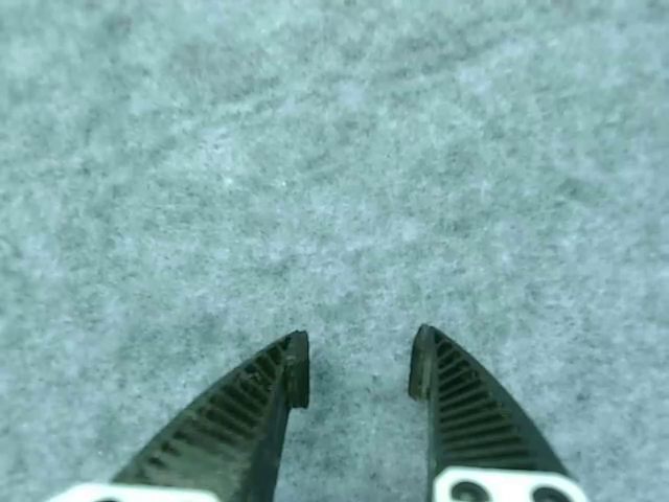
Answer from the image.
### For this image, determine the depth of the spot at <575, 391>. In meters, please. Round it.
roughly 0.13 metres

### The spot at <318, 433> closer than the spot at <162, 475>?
no

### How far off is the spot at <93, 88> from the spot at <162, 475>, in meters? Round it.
roughly 0.11 metres

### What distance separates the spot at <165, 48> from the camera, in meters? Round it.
roughly 0.13 metres

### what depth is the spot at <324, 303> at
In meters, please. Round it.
roughly 0.13 metres

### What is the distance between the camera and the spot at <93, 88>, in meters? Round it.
roughly 0.13 metres

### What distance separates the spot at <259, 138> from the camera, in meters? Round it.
roughly 0.13 metres

